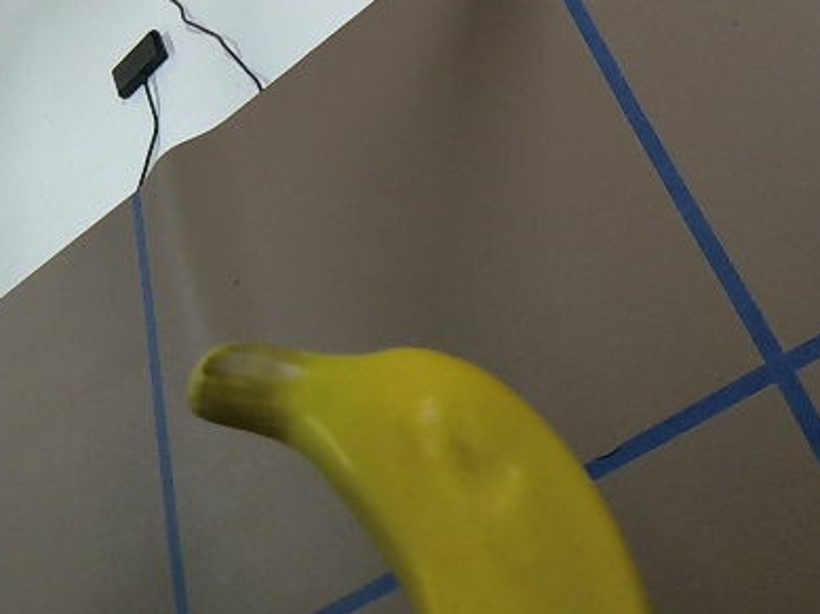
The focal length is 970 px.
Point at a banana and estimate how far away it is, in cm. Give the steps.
Location: (504, 547)
Opposite edges: (397, 572), (558, 436)
Size in pixels = √((558 - 397)² + (572 - 436)²) = 211 px
Physical size ≈ 3.6 cm
Depth = focal length · physical size / size in pixels = 970 · 3.6 / 211 = 16.5 cm
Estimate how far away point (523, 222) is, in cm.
57.6
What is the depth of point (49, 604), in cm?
68.2
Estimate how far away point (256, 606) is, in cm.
57.9
